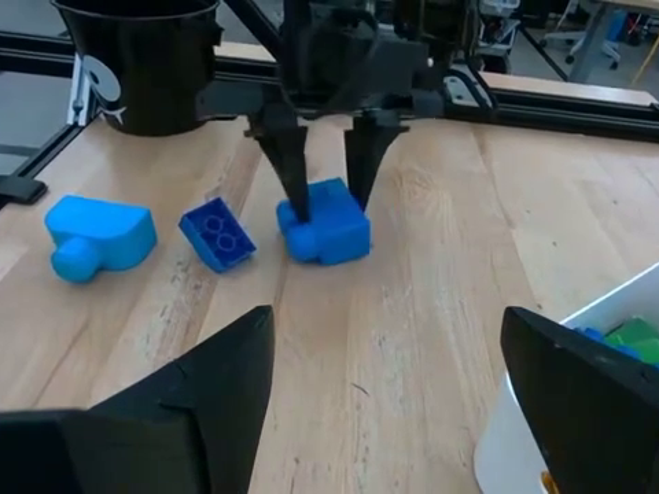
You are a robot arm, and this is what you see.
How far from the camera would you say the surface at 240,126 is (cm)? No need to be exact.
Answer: Around 49 centimeters.
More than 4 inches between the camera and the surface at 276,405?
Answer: Yes.
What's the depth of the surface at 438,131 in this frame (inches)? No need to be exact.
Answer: Looks like 20 inches.
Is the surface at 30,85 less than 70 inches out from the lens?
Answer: No.
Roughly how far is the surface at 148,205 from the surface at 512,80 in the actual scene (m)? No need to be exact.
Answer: My estimate is 0.53 meters.
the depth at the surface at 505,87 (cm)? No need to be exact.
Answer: I'd say 60 centimeters.
